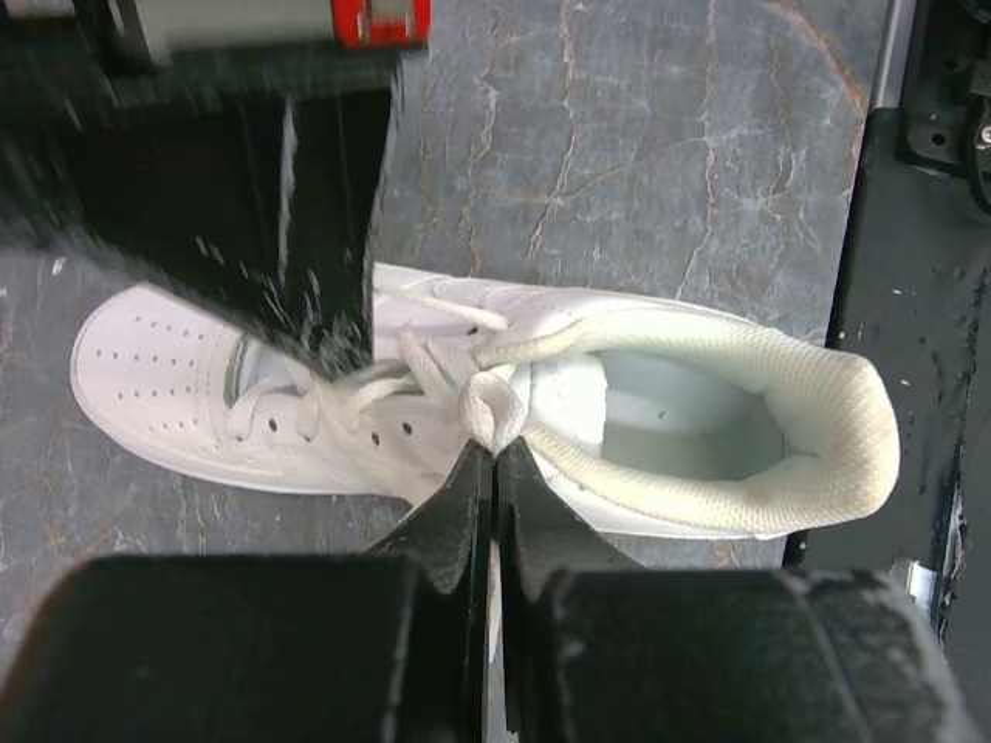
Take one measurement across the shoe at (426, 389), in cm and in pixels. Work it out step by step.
True size: about 26.9 cm
Opposite edges: (75, 347), (899, 447)
Apparent size = sqrt((899 - 75)^2 + (447 - 347)^2) = 830 px
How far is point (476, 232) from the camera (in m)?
0.282
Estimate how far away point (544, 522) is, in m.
0.093
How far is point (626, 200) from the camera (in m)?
0.286
